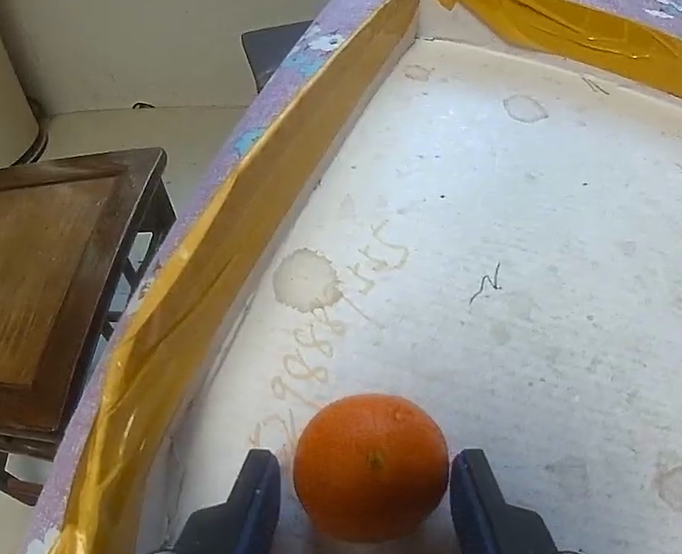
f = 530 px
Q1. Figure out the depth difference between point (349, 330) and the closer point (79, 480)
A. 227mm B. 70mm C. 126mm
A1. B.

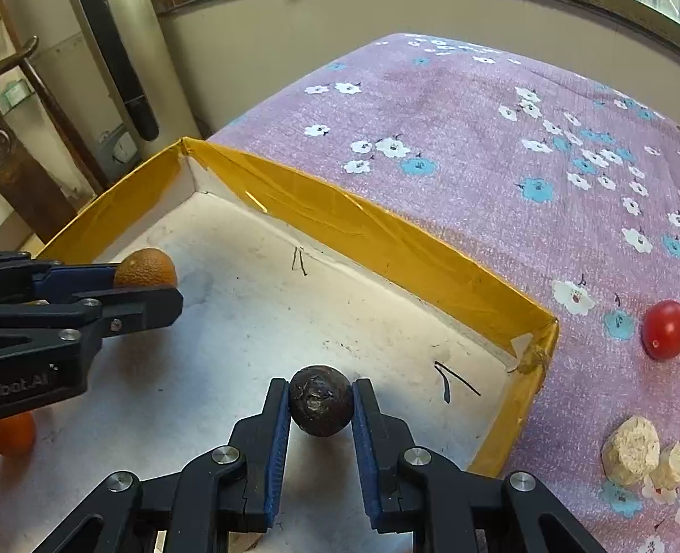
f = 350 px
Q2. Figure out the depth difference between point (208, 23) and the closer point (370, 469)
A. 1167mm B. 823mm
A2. A.

